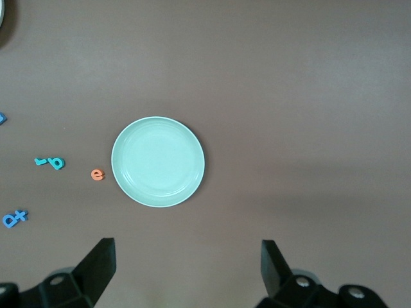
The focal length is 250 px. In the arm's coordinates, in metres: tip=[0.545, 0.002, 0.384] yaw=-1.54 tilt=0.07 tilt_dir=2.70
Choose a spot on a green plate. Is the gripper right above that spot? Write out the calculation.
Green plate: pixel (159, 161)
Going straight down, the gripper lands at: (205, 152)
Gap right in the picture ≈ -0.102 m
Gap up in the picture ≈ -0.020 m
Picture right, in the arm's axes = (cos(yaw), sin(yaw)) = (cos(-1.54), sin(-1.54)) = (0.031, -1.000)
Picture up, in the arm's axes = (-sin(yaw), cos(yaw)) = (1.000, 0.031)
Move = gap right × picture right + gap up × picture up = -0.102 × (0.031, -1.000) + (-0.020) × (1.000, 0.031) = (-0.023, 0.101) m
Goal = tip + move = (0.545, 0.002) + (-0.023, 0.101) = (0.522, 0.103) m
Distance to move = √((-0.023)² + 0.101²) = 0.104 m
Lined up (within 0.02 m)? 0.104 ≥ 0.02, so no
